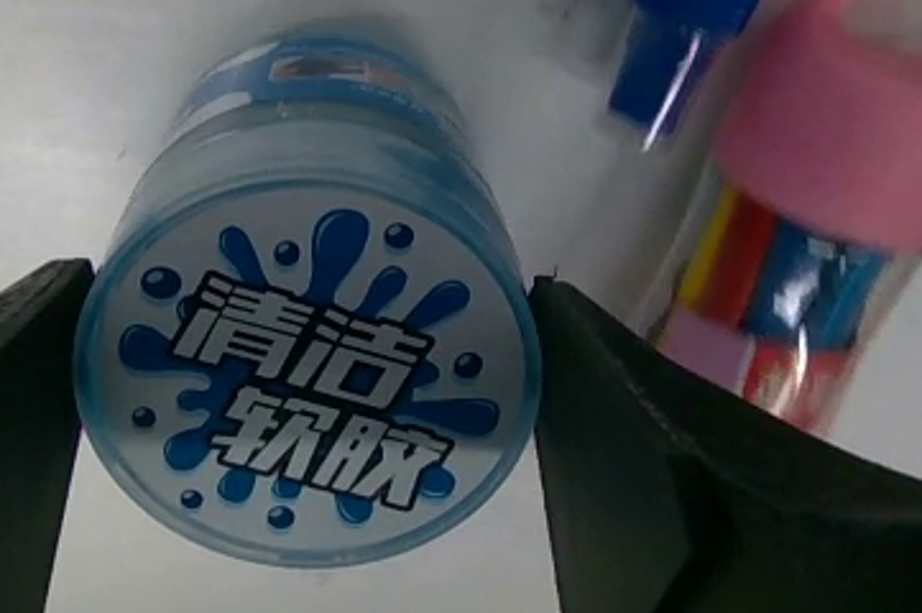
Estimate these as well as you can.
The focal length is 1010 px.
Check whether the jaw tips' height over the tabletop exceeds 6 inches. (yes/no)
no

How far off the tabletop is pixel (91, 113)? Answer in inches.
~0.0 inches

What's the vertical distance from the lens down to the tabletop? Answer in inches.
~7.7 inches

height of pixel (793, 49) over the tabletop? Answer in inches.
~0.9 inches

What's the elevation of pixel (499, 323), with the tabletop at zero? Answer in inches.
~3.3 inches

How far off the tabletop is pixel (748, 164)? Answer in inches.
~1.0 inches

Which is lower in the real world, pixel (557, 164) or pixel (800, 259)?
pixel (557, 164)

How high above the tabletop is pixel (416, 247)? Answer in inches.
~3.3 inches

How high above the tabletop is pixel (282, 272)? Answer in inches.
~3.4 inches

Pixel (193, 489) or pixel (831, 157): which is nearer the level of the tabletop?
pixel (831, 157)

